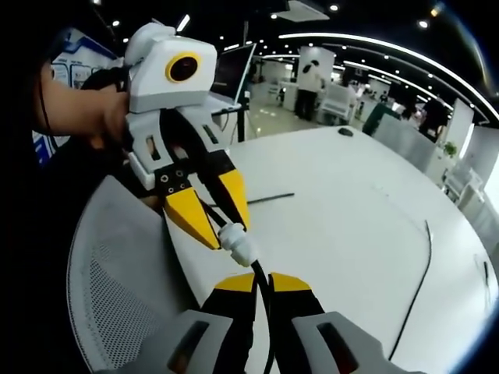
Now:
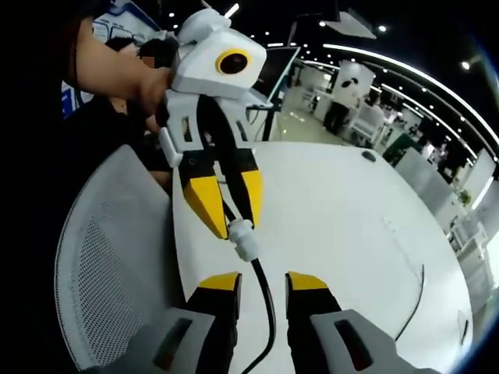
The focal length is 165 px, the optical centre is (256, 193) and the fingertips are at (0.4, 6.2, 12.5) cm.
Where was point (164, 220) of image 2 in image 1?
[162, 241]
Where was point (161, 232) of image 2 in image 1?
[162, 253]
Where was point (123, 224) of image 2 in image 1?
[124, 253]
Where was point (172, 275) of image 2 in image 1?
[183, 289]
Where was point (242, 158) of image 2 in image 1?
[217, 161]
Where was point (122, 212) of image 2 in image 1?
[120, 242]
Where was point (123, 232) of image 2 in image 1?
[126, 261]
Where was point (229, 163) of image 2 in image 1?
[204, 170]
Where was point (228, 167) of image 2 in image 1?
[204, 174]
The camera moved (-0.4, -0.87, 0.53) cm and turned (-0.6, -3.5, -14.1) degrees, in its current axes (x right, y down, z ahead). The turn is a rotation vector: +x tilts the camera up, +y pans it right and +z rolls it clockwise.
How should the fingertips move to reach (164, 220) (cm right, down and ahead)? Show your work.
Match in image 1: (162, 241)
Lens distortion: too large to triangulate
Depth by eye ≈ 30.2 cm
Right of the camera ≈ -19.3 cm
Down from the camera ≈ 5.5 cm
From the fingertips = (right, down, depth) − fingertips = (-19.3, 5.5, 30.2) − (0.4, 6.2, 12.5) = (-19.7, -0.7, 17.7) cm
Is that point where the fingertips would close? no
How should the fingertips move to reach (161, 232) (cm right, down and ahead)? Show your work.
Match in image 1: (162, 253)
Lens distortion: too large to triangulate
Depth by eye ≈ 27.9 cm
Right of the camera ≈ -18.8 cm
Down from the camera ≈ 7.6 cm
From the fingertips = (right, down, depth) − fingertips = (-18.8, 7.6, 27.9) − (0.4, 6.2, 12.5) = (-19.2, 1.4, 15.4) cm
Is that point where the fingertips would close? no
